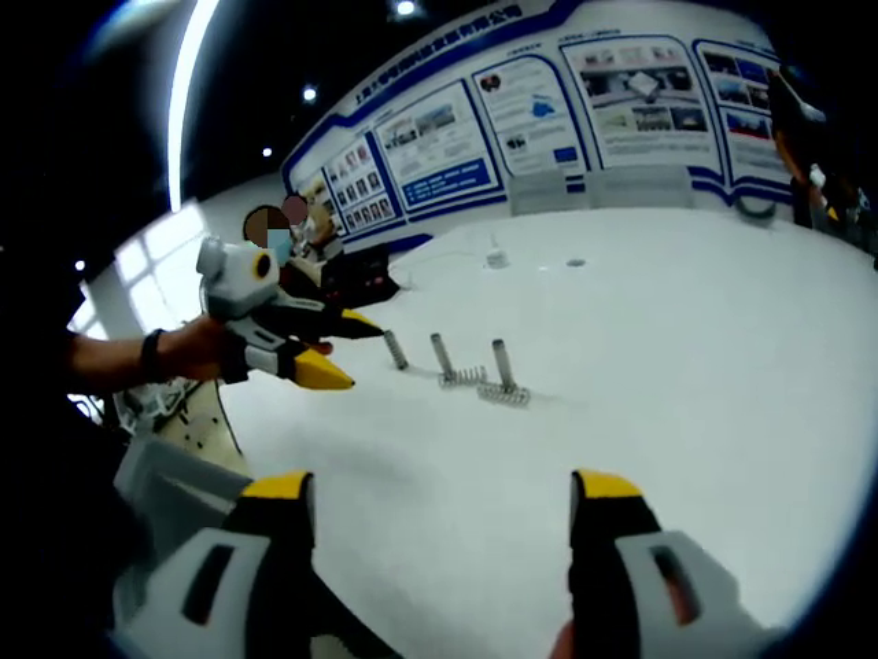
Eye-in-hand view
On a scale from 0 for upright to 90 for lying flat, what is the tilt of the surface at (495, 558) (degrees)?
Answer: About 90 deg
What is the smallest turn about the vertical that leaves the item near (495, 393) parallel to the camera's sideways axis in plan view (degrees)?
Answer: About 39 deg
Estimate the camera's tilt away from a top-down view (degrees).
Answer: About 64 deg
